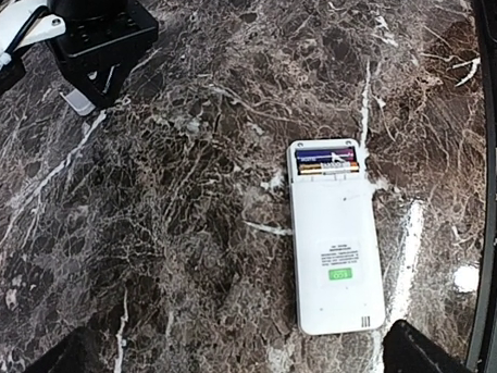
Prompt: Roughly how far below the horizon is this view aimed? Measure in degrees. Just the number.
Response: 67

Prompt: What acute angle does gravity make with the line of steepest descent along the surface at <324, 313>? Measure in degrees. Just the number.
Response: 89

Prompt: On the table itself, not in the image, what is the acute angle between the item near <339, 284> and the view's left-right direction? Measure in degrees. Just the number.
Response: 88

